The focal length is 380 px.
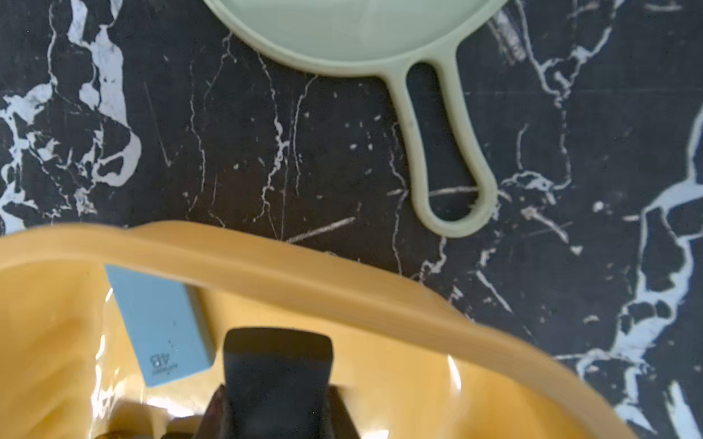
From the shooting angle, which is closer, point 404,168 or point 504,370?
point 504,370

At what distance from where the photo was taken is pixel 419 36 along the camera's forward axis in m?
0.116

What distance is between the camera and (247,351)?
0.077 m

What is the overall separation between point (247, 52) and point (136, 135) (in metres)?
0.048

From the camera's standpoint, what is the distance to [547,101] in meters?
0.131

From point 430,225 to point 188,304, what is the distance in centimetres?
8.3

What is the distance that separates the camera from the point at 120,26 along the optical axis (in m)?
0.113

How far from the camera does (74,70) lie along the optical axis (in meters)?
0.114

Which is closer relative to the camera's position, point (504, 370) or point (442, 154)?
point (504, 370)

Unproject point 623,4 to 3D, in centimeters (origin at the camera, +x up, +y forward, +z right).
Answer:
(6.1, 12.7, 8.0)

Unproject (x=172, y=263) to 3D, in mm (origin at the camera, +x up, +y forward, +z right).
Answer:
(-7, 64, -32)

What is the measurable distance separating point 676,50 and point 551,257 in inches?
2.68

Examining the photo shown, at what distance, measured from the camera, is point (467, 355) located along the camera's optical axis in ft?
0.235

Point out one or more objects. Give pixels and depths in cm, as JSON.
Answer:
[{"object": "dark eraser", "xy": [277, 433], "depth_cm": 8.3}, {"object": "pale blue eraser", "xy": [164, 328], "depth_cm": 12.0}]

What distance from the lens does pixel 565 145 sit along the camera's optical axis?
134 mm

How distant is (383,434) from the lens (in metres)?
0.145

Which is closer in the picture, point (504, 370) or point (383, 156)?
point (504, 370)

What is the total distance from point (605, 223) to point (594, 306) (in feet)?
0.086
